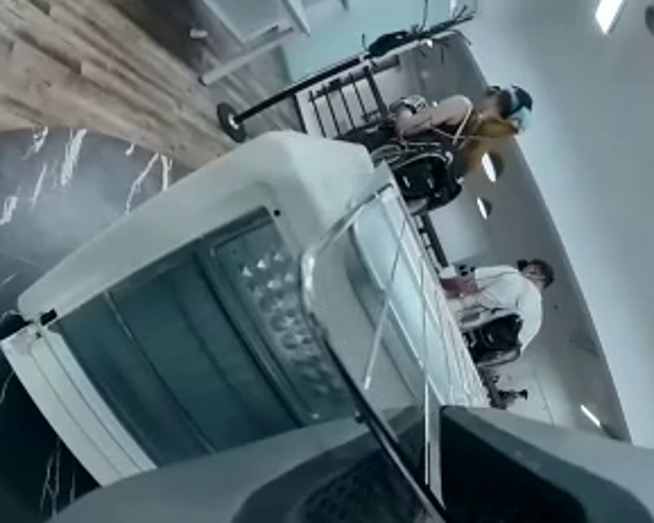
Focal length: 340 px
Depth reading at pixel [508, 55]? 2.87 metres.
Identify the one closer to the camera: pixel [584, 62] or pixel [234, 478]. Pixel [234, 478].
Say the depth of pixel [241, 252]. 0.44 metres.
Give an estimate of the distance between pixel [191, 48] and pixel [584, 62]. 3.62 metres.
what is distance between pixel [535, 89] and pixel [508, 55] 0.49 metres.
